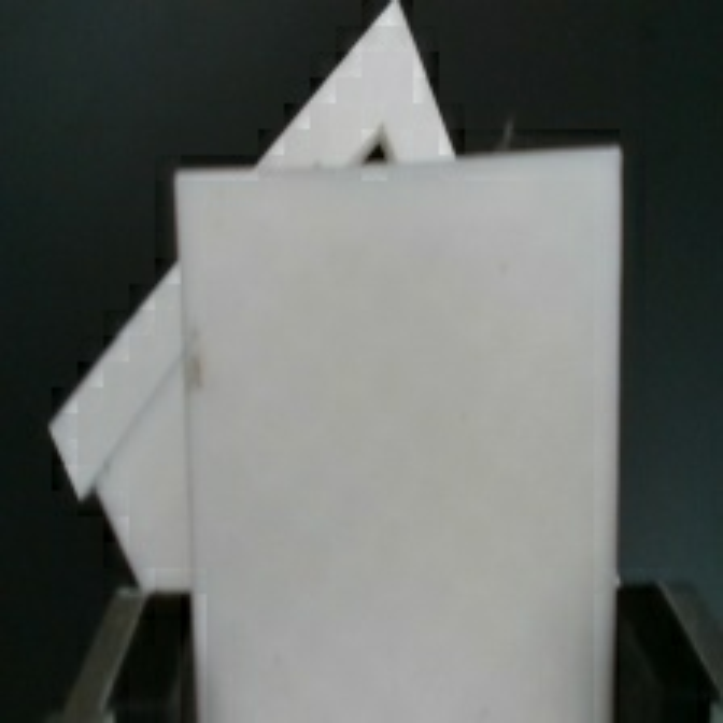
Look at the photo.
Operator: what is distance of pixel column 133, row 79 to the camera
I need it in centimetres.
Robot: The camera is 23.2 centimetres from pixel column 133, row 79.
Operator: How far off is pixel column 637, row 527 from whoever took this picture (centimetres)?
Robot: 24.2 centimetres, roughly.
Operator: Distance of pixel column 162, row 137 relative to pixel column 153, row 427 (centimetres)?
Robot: Approximately 7.7 centimetres.
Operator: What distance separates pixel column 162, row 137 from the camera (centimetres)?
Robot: Roughly 23.3 centimetres.
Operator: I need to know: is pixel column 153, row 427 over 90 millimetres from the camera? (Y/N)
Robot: Y
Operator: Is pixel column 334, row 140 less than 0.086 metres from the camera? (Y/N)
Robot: N
